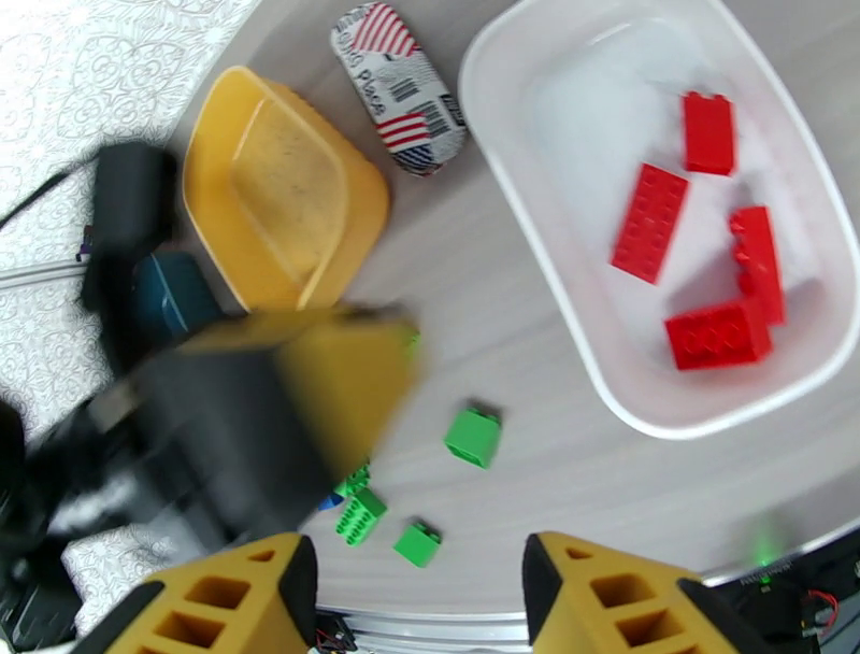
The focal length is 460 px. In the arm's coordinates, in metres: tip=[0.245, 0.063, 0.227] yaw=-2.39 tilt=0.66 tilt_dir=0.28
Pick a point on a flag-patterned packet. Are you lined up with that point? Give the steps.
Flag-patterned packet: pixel (416, 114)
Going straight down, the gripper lands at: (604, 380)
Gap right in the image ≈ -0.136 m
Gap up in the image ≈ 0.155 m
Image right, in the arm's axes = (cos(yaw), sin(yaw)) = (cos(-2.39), sin(-2.39)) = (-0.731, -0.683)
Image up, in the arm's axes = (-sin(yaw), cos(yaw)) = (0.683, -0.731)
Move = gap right * image right + gap up * image up = -0.136 * (-0.731, -0.683) + 0.155 * (0.683, -0.731) = (0.205, -0.020) m
Target = tip + move = (0.245, 0.063) + (0.205, -0.020) = (0.450, 0.043) m
Distance to move = sqrt(0.205^2 + (-0.020)^2) = 0.206 m
Lined up (within 0.02 m)? 0.206 >= 0.02, so no
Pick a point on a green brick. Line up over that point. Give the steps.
Green brick: pixel (366, 507)
Going straight down, the gripper lands at: (604, 380)
Gap right in the image ≈ -0.208 m
Gap up in the image ≈ -0.170 m
Image right, in the arm's axes = (cos(yaw), sin(yaw)) = (cos(-2.39), sin(-2.39)) = (-0.731, -0.683)
Image up, in the arm's axes = (-sin(yaw), cos(yaw)) = (0.683, -0.731)
Move = gap right * image right + gap up * image up = -0.208 * (-0.731, -0.683) + (-0.170) * (0.683, -0.731) = (0.036, 0.266) m
Target = tip + move = (0.245, 0.063) + (0.036, 0.266) = (0.281, 0.329) m
Distance to move = sqrt(0.036^2 + 0.266^2) = 0.268 m
Lined up already (within 0.02 m)? 0.268 >= 0.02, so no
